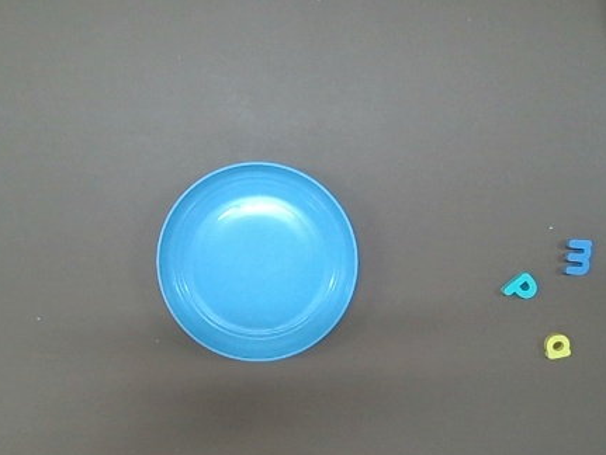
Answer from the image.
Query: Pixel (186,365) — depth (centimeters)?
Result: Roughly 55.6 cm
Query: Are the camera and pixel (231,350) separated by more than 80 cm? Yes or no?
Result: No
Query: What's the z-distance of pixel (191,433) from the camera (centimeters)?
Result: Roughly 55.9 cm
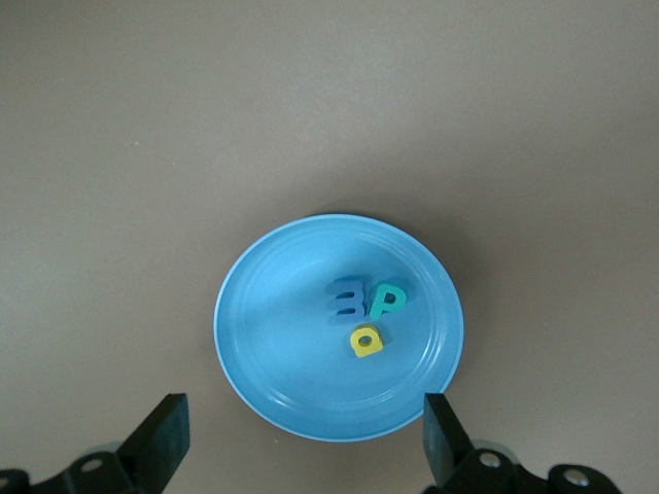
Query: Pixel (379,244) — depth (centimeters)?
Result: Roughly 30.9 cm
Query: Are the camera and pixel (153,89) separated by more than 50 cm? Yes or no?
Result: No
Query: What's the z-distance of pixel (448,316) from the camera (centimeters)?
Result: Roughly 31.5 cm
